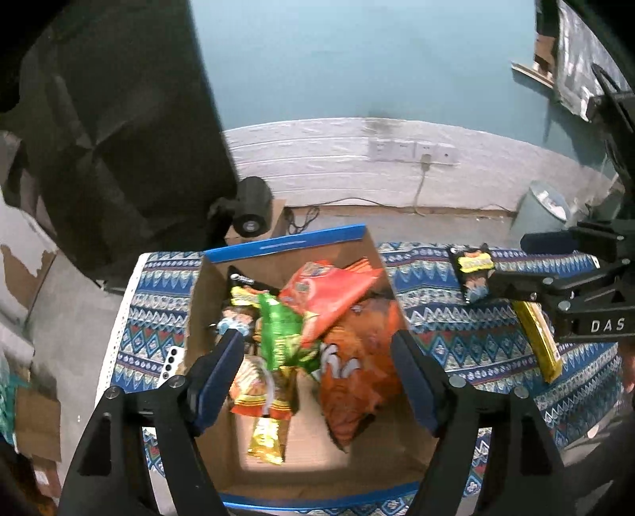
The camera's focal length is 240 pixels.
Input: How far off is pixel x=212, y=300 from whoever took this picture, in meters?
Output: Approximately 0.305 m.
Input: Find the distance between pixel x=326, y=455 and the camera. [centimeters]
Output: Approximately 23.2 cm.
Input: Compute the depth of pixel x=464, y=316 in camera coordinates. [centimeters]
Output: Approximately 31.8 cm.
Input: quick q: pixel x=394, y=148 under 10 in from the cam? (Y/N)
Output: N.
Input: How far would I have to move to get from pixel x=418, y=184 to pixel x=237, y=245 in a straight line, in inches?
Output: Approximately 32.0 in.
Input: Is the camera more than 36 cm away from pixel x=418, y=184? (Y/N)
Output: Y.
